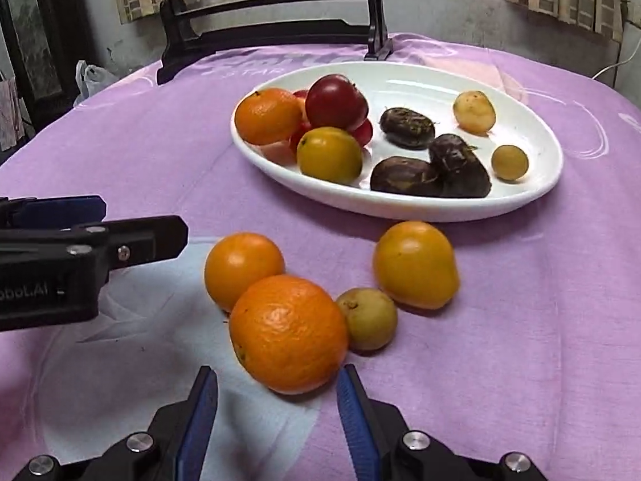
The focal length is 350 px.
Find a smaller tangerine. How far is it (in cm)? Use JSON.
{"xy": [244, 268], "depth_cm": 14.8}
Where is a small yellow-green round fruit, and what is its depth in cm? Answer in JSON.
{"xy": [367, 318], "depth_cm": 13.1}
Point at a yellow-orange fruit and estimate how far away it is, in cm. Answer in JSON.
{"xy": [415, 264], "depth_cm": 13.8}
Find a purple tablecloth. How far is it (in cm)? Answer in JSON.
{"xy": [569, 370], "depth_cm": 11.6}
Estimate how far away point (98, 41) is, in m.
1.187
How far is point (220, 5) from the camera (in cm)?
41.7
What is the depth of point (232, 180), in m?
0.241
